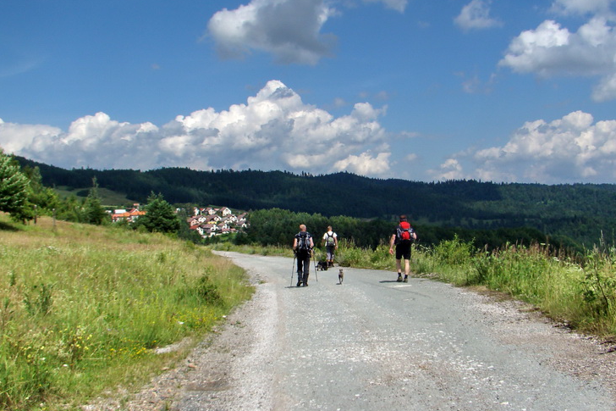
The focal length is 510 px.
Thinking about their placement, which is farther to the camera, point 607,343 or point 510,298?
point 510,298

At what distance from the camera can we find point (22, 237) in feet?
98.4

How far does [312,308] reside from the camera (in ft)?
38.0

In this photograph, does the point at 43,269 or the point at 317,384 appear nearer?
the point at 317,384

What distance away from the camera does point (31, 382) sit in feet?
17.8

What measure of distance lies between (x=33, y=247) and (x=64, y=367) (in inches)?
550

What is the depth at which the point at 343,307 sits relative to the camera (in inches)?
446

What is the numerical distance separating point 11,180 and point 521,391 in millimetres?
48428

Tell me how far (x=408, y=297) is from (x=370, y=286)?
11.0 feet

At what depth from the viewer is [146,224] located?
70.0 metres

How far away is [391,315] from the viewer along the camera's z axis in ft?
32.1

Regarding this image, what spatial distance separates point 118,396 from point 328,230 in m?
17.6

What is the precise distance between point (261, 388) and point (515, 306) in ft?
22.3

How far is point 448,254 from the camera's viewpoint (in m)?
19.7

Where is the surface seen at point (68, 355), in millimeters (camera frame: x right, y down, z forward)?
(-2966, 1858, 6372)

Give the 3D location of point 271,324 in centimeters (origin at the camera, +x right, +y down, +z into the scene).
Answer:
(-71, 229, 981)

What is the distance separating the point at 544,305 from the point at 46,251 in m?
13.8

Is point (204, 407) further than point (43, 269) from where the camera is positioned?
No

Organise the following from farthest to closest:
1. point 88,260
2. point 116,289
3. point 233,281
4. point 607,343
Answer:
point 233,281 > point 88,260 > point 116,289 > point 607,343

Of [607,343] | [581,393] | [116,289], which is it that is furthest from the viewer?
[116,289]

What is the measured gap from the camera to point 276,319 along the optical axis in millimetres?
10382

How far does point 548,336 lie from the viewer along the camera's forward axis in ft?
24.9

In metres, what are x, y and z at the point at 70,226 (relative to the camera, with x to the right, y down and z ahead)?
(-25.22, 2.30, 55.21)
